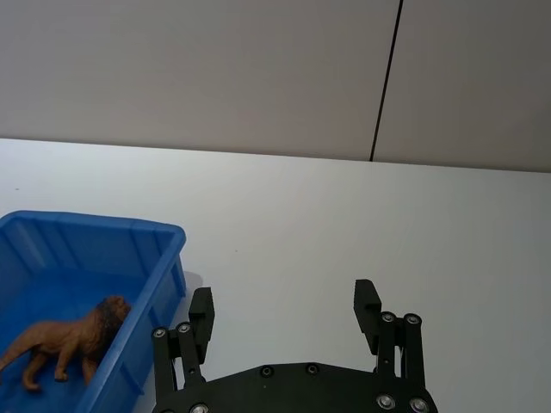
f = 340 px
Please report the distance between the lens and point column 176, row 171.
roughly 50cm
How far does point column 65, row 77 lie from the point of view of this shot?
roughly 51cm
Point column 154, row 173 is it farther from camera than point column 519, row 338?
yes
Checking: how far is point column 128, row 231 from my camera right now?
roughly 31cm
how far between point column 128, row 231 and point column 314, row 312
roughly 19cm
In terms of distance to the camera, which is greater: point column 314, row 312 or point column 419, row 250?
point column 419, row 250
